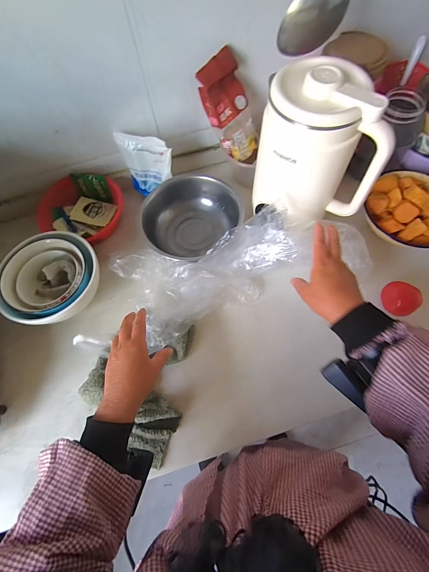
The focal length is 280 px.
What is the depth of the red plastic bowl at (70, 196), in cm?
59.6
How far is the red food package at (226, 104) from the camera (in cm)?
55.0
